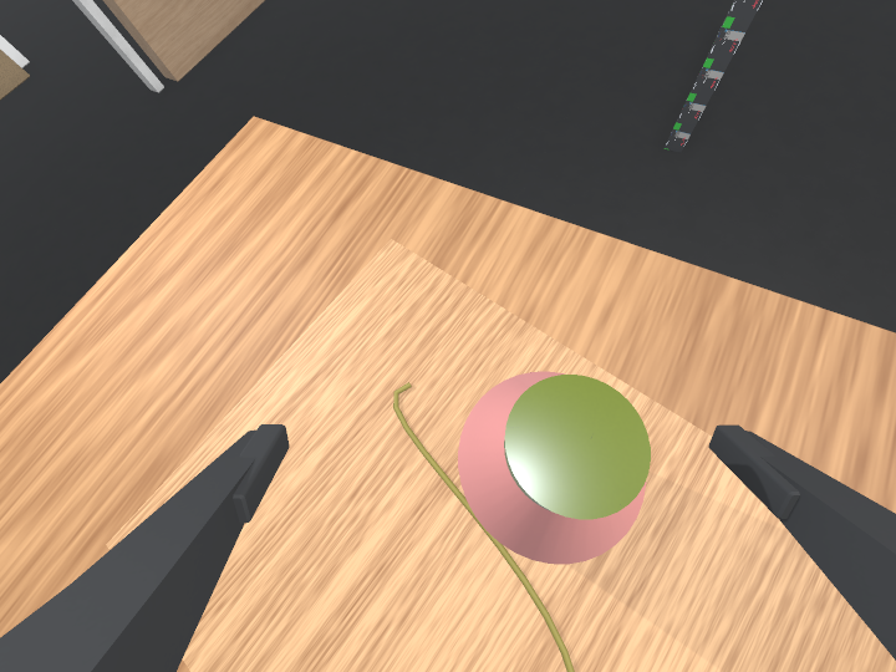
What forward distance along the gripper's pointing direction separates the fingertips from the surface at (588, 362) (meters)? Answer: About 0.136 meters.
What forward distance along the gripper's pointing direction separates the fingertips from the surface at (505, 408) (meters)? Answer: About 0.015 meters.
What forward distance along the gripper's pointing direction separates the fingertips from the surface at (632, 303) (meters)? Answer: About 0.163 meters.
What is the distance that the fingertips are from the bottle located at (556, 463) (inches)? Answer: About 0.8 inches.
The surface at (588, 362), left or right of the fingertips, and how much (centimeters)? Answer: 8.1 centimeters to the right.
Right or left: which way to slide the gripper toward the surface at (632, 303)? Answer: Right.
